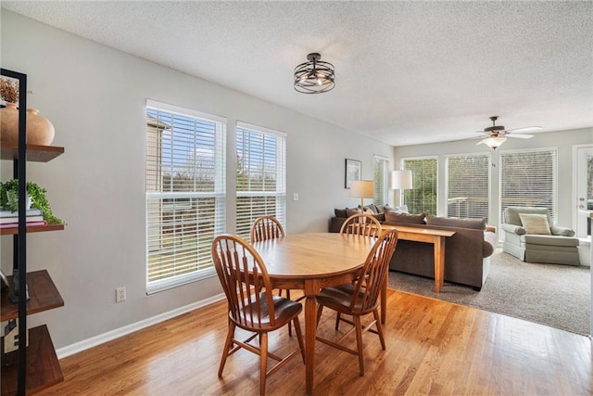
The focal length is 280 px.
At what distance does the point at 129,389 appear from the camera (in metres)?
1.70

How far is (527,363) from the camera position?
1.95 m

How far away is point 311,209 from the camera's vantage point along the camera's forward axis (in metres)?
4.39

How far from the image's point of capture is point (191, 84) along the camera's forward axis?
9.21 feet

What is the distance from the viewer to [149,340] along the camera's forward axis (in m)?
2.24

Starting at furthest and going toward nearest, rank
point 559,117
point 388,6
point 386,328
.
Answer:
1. point 559,117
2. point 386,328
3. point 388,6

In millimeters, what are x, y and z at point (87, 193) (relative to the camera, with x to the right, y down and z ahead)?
(-1616, -36, 2152)

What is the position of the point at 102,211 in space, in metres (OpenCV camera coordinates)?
(-1.56, 0.11, 2.23)

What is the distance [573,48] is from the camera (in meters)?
2.23

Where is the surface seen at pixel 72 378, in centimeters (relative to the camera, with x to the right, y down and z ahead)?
(-144, 116, 179)

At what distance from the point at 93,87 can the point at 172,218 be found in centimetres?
125

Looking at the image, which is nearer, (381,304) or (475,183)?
(381,304)

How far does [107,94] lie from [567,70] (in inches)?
162

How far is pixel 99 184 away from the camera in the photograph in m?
2.21

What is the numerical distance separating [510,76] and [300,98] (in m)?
2.22

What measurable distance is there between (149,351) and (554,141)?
23.4 feet

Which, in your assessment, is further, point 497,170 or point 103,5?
point 497,170

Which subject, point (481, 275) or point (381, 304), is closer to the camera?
point (381, 304)

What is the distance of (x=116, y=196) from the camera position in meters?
2.30

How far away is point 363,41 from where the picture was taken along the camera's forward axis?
2.12 meters

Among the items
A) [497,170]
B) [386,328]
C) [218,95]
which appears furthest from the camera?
[497,170]

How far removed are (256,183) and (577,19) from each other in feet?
10.1

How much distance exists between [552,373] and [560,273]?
306 cm
